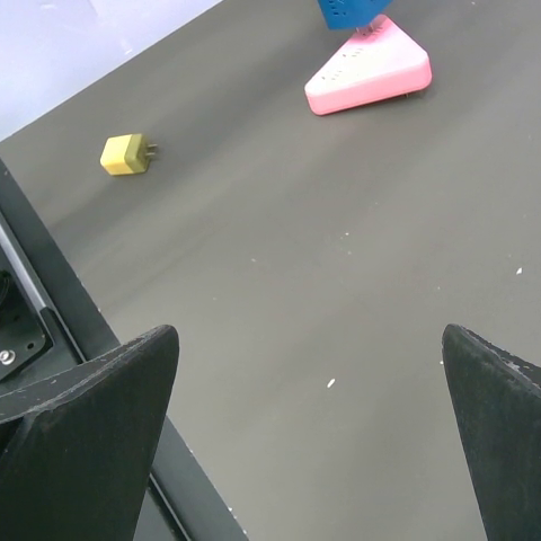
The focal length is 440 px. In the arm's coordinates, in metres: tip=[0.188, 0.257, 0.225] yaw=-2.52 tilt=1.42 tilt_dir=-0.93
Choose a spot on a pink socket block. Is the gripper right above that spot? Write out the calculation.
Pink socket block: at (380, 64)
Going straight down, the gripper lands at: (357, 449)
Error right in the image ≈ 0.046 m
Error up in the image ≈ 0.374 m
Image right, in the arm's axes = (cos(yaw), sin(yaw)) = (cos(-2.52), sin(-2.52)) = (-0.813, -0.582)
Image up, in the arm's axes = (-sin(yaw), cos(yaw)) = (0.582, -0.813)
Move = error right × image right + error up × image up = 0.046 × (-0.813, -0.582) + 0.374 × (0.582, -0.813) = (0.180, -0.331) m
Goal = tip + move = (0.188, 0.257) + (0.180, -0.331) = (0.368, -0.074) m
Length of the move = √(0.180² + (-0.331)²) = 0.377 m
Lined up (within 0.02 m)? 0.377 ≥ 0.02, so no
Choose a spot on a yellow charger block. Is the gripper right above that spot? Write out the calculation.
Yellow charger block: at (126, 152)
Going straight down, the gripper lands at: (357, 449)
Error right in the image ≈ -0.239 m
Error up in the image ≈ 0.309 m
Image right, in the arm's axes = (cos(yaw), sin(yaw)) = (cos(-2.52), sin(-2.52)) = (-0.813, -0.582)
Image up, in the arm's axes = (-sin(yaw), cos(yaw)) = (0.582, -0.813)
Move = error right × image right + error up × image up = -0.239 × (-0.813, -0.582) + 0.309 × (0.582, -0.813) = (0.374, -0.112) m
Goal = tip + move = (0.188, 0.257) + (0.374, -0.112) = (0.562, 0.145) m
Length of the move = √(0.374² + (-0.112)²) = 0.390 m
Lined up (within 0.02 m)? 0.390 ≥ 0.02, so no
